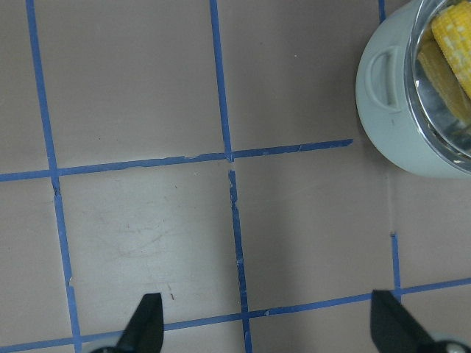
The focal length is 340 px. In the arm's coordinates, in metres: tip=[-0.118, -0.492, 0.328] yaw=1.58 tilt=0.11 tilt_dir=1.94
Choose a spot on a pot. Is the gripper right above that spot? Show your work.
Pot: at (390, 125)
Spot straight below the gripper: (221, 202)
Offset right in the picture ≈ 0.201 m
Offset up in the picture ≈ 0.102 m
Picture right, in the arm's axes = (cos(yaw), sin(yaw)) = (cos(1.58), sin(1.58)) = (-0.009, 1.000)
Picture up, in the arm's axes = (-sin(yaw), cos(yaw)) = (-1.000, -0.009)
Move = offset right × picture right + offset up × picture up = 0.201 × (-0.009, 1.000) + 0.102 × (-1.000, -0.009) = (-0.104, 0.200) m
New position = tip + move = (-0.118, -0.492) + (-0.104, 0.200) = (-0.222, -0.292) m
Distance to move = √((-0.104)² + 0.200²) = 0.225 m
Lined up (within 0.02 m)? 0.225 ≥ 0.02, so no
